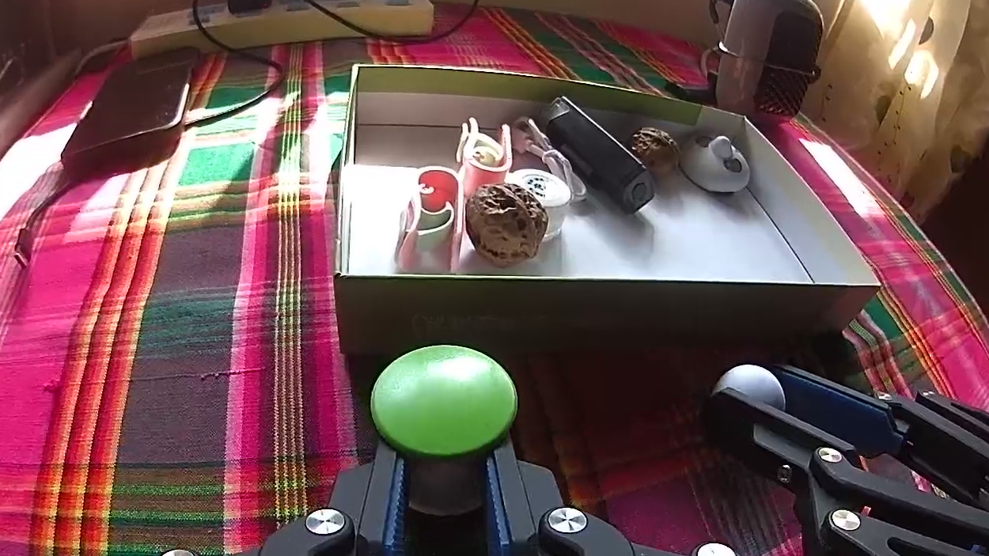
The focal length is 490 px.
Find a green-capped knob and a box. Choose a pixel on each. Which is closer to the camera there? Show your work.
Green-capped knob: at (443, 402), depth ≈ 10.8 cm
Box: at (759, 262), depth ≈ 21.0 cm
Comparison: 10.8 < 21.0
Closer to the camera: green-capped knob
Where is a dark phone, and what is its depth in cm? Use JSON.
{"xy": [131, 123], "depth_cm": 21.7}
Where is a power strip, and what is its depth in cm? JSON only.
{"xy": [399, 13], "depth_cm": 34.4}
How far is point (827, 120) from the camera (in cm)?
58.2
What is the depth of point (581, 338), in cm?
15.6
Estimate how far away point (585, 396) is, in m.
0.151
